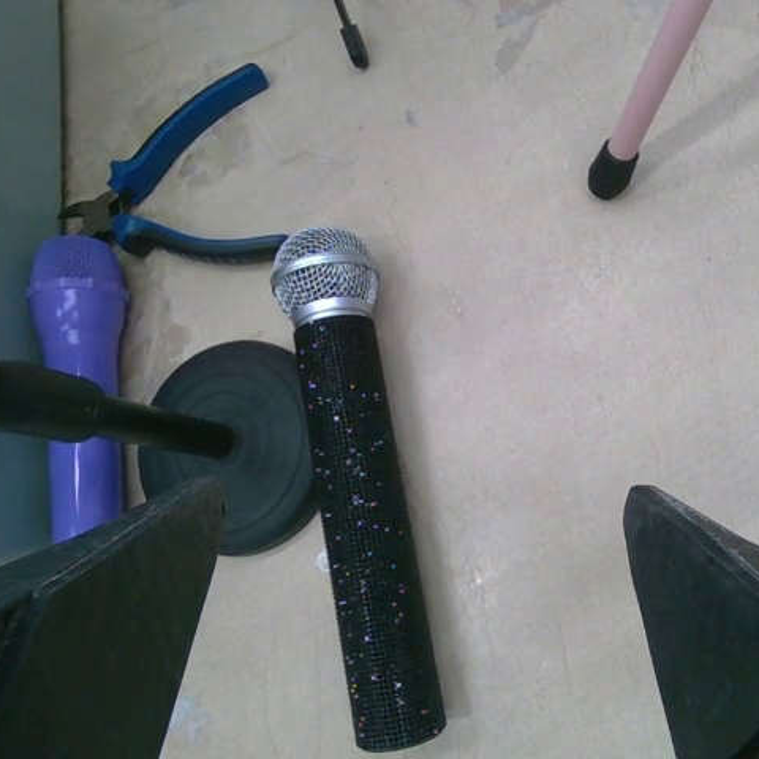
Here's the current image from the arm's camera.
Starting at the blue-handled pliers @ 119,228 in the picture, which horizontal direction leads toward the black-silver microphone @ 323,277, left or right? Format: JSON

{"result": "right"}

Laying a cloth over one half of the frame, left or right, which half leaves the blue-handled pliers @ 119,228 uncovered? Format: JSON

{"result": "right"}

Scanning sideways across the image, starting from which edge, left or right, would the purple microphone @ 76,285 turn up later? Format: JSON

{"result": "right"}

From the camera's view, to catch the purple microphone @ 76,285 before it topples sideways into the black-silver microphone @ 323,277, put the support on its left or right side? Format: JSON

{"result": "right"}

